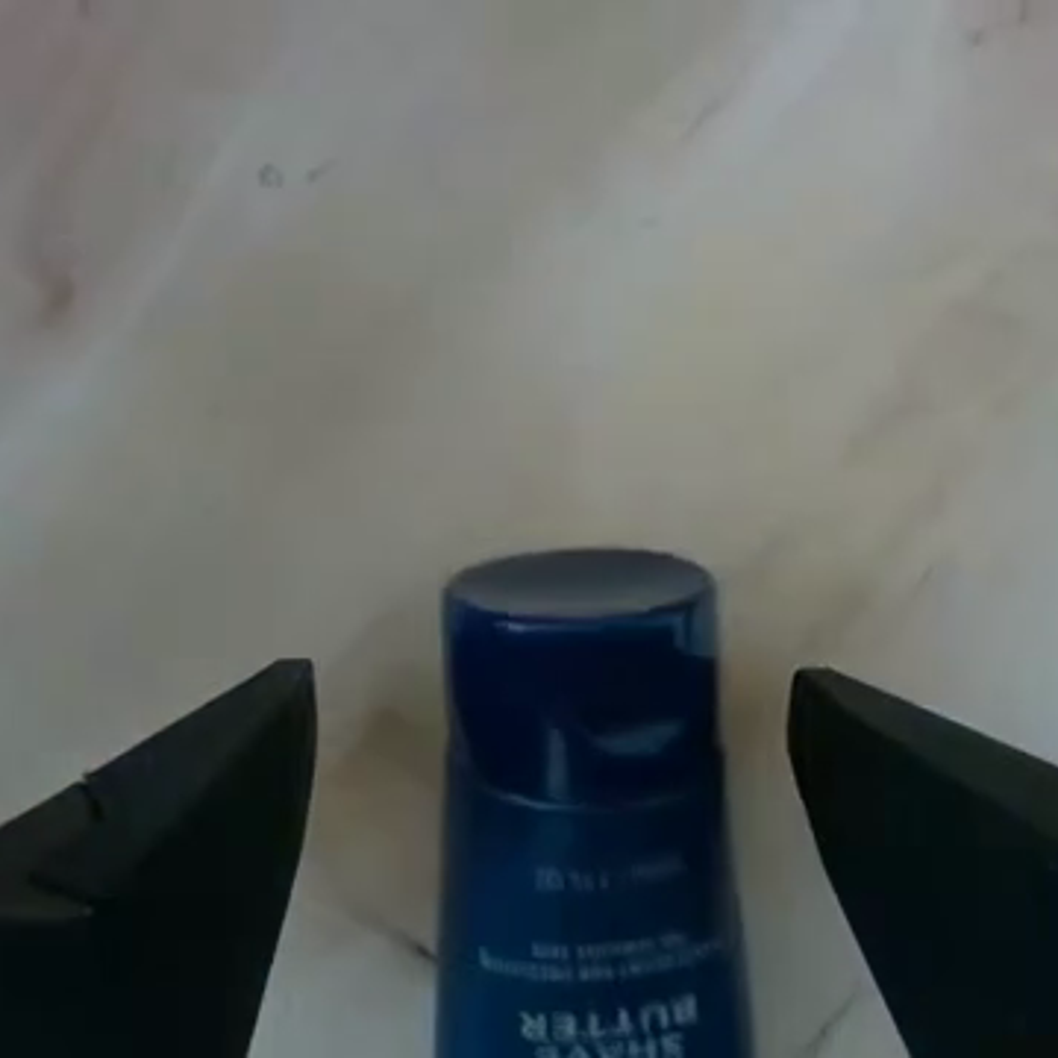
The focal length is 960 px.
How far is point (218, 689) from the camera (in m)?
0.12
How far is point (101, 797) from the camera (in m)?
0.07
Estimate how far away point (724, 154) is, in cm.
11.7
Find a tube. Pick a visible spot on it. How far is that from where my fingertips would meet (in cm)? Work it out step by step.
Where the fingertips would meet: at (557, 706), depth ~ 11.0 cm
Tube: at (571, 794), depth ~ 9.4 cm
Forward = object depth - fingertip depth = 9.4 - 11.0 = -1.6 cm
Right of the fingertips ~ 0.0 cm
Down from the fingertips ~ 0.6 cm
Straight-line distance = sqrt(forward**2 + right**2 + down**2) = sqrt((-1.6)**2 + 0.0**2 + 0.6**2) = 1.7 cm
